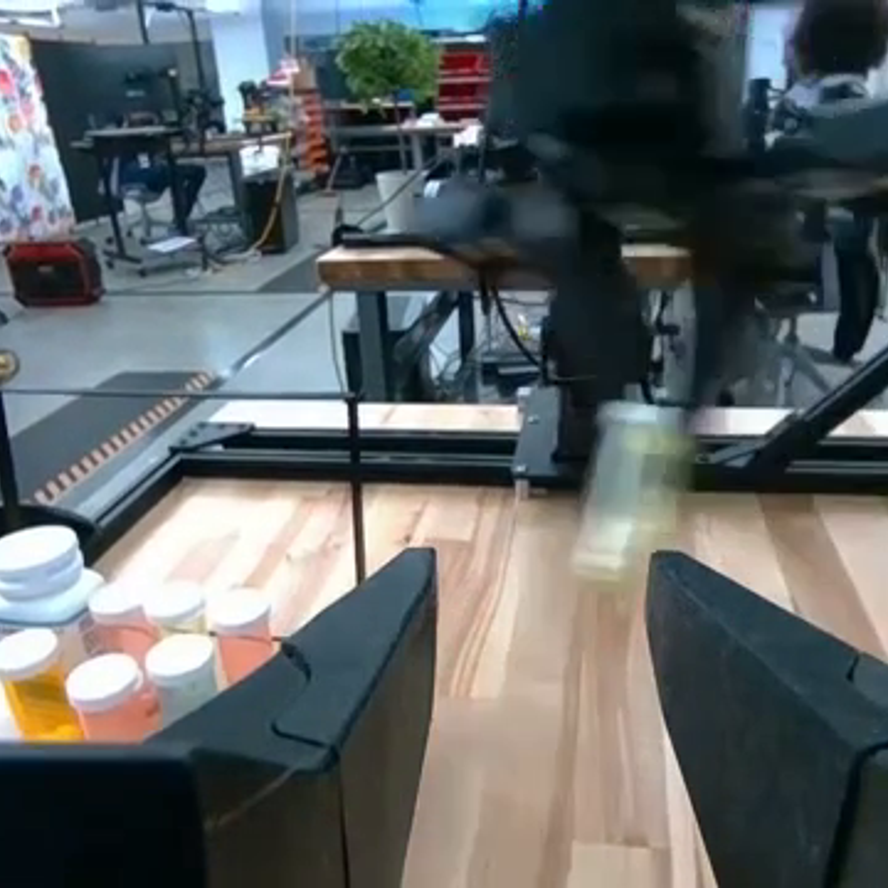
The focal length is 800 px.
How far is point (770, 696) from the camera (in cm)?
7.0
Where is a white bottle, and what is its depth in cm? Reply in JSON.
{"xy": [43, 583], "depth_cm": 36.2}
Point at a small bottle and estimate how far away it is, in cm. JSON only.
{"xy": [114, 704], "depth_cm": 30.8}
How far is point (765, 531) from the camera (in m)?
0.602
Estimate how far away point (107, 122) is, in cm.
484.2
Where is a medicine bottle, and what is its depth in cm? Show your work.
Position in the image: (178, 664)
Endpoints: (153, 685), (214, 666)
Size in pixels = √((214 - 153)² + (685 - 666)²) = 64 px
True size ≈ 2.4 cm
Distance from the camera = focal length · true size / size in pixels = 800 · 2.4 / 64 = 30.0 cm
